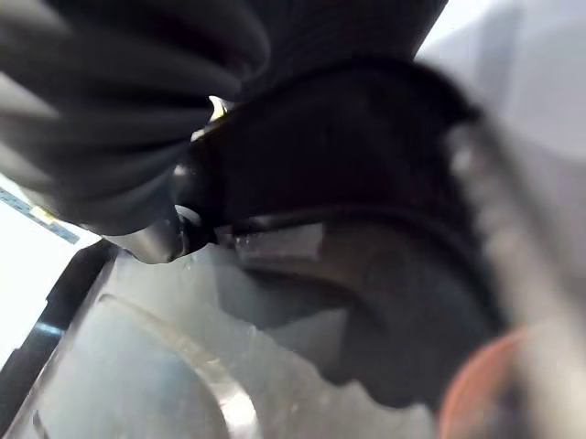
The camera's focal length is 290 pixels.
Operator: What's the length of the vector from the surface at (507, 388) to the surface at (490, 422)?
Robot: 0.4 inches.
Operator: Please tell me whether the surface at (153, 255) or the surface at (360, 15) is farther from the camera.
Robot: The surface at (153, 255).
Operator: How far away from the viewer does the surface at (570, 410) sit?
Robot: 2.4 inches.
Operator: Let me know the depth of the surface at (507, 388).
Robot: 2.7 inches.
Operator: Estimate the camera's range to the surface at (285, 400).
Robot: 4.0 inches.
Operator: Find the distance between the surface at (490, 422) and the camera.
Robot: 2.7 inches.
